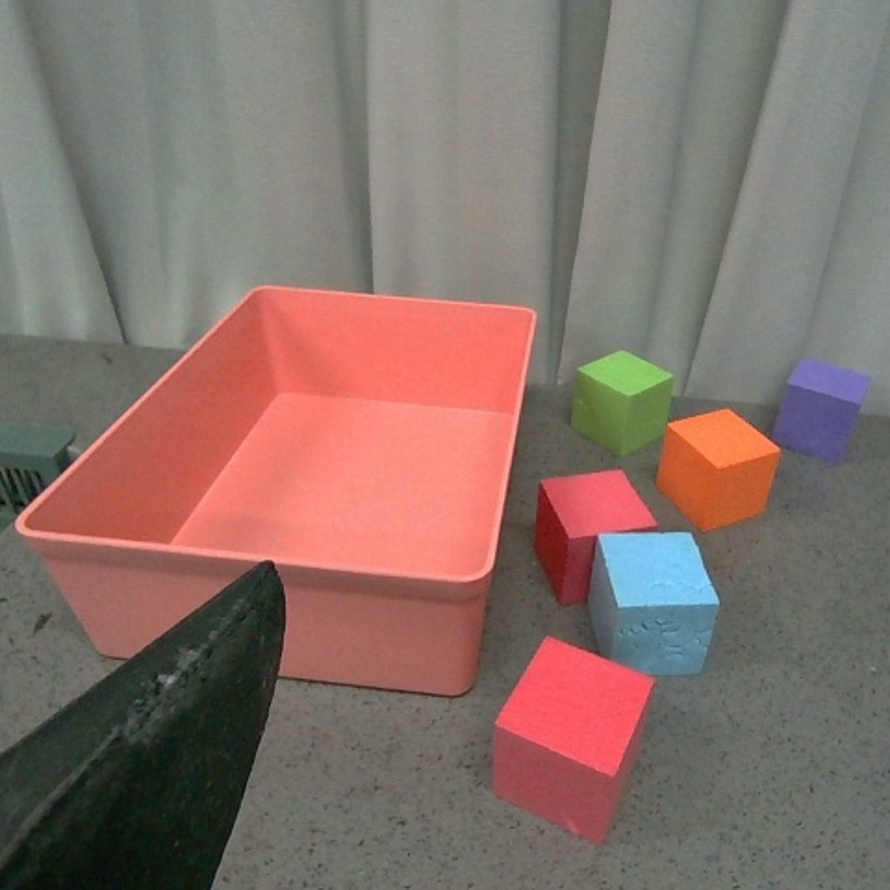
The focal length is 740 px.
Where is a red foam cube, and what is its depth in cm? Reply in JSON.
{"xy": [568, 731], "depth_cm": 33.4}
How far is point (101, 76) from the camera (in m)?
0.631
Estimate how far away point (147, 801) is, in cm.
6.9
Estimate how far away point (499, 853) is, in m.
0.343
